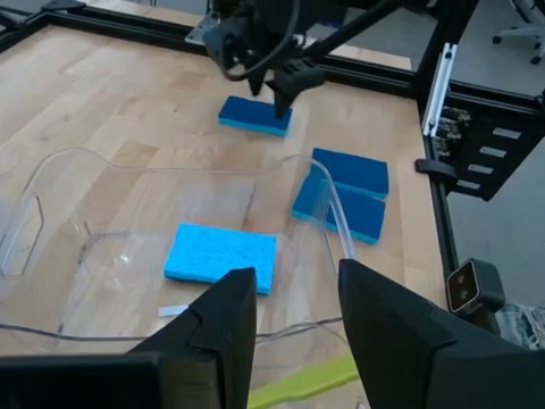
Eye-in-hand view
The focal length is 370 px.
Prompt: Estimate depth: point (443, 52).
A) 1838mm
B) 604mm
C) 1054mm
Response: B) 604mm

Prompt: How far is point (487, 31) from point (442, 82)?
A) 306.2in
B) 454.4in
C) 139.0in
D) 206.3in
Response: C) 139.0in

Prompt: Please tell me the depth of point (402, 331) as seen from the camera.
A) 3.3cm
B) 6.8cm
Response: B) 6.8cm

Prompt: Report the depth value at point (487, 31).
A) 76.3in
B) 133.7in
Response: B) 133.7in

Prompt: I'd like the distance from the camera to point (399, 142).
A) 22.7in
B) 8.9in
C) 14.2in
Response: A) 22.7in

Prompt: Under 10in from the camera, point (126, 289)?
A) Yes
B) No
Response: B) No

